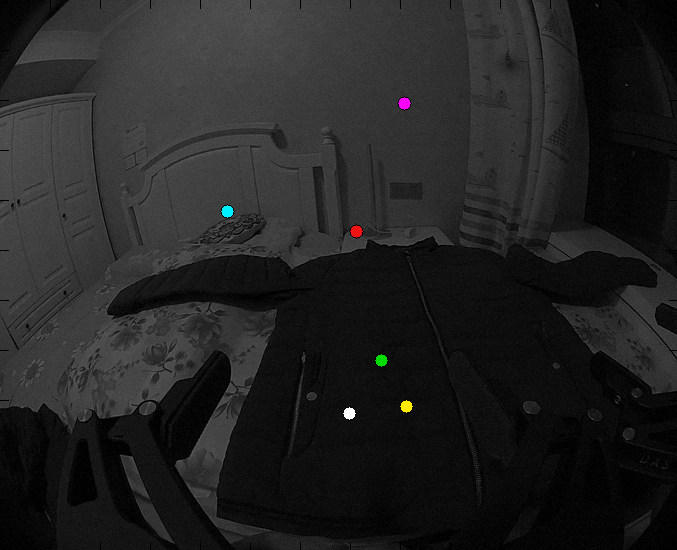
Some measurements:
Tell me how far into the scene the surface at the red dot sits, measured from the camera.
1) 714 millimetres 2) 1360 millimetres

2) 1360 millimetres

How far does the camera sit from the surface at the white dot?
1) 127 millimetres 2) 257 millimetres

2) 257 millimetres

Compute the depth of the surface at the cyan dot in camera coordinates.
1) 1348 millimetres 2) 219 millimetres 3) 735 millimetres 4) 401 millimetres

1) 1348 millimetres

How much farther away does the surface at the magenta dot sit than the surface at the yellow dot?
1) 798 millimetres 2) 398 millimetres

1) 798 millimetres

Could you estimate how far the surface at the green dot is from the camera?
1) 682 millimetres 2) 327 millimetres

2) 327 millimetres

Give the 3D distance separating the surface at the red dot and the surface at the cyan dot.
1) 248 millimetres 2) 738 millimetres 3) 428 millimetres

2) 738 millimetres

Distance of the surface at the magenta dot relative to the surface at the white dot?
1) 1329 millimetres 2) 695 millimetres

1) 1329 millimetres

